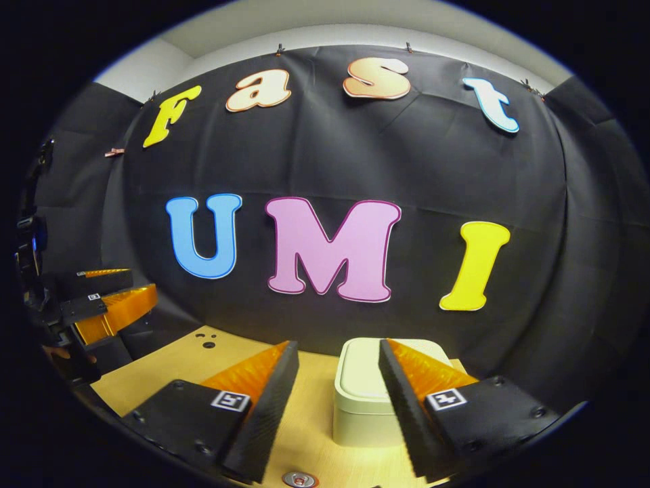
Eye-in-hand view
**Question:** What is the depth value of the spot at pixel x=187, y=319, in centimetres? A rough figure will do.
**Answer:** 79 cm.

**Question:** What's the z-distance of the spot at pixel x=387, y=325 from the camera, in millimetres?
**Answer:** 570 mm.

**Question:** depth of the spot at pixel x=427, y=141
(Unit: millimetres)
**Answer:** 445 mm.

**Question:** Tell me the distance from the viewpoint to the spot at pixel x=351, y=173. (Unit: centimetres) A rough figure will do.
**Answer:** 50 cm.

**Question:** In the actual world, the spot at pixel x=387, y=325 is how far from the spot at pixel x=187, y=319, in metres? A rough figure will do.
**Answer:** 0.85 m.

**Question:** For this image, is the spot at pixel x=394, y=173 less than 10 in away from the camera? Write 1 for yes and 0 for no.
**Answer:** 0

